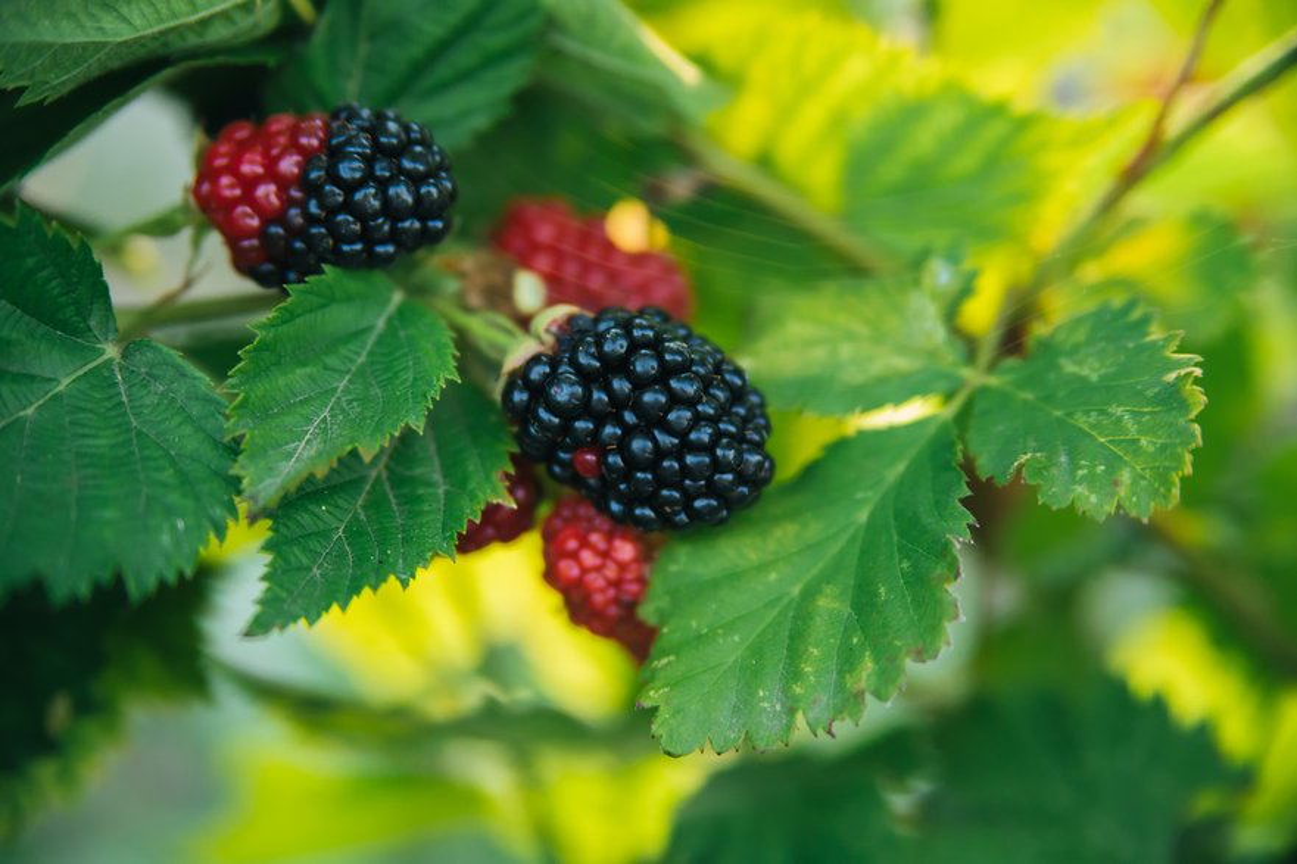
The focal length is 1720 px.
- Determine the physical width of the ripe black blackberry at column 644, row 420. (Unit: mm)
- 18 mm
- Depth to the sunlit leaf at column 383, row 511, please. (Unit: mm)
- 153 mm
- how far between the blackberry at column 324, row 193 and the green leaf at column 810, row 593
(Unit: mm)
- 58 mm
